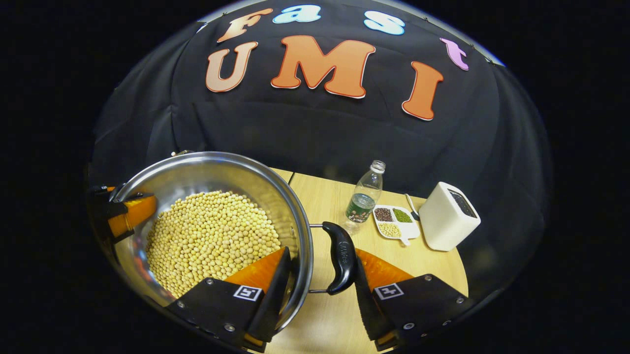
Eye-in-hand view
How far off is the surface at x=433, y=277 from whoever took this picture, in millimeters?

63 millimeters

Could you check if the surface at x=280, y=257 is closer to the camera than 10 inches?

Yes

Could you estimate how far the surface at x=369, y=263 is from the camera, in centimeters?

10.6 centimeters

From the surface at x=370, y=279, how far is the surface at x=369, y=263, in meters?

0.021 meters

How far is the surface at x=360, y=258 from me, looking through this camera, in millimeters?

116 millimeters

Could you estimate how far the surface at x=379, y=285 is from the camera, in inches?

3.0 inches

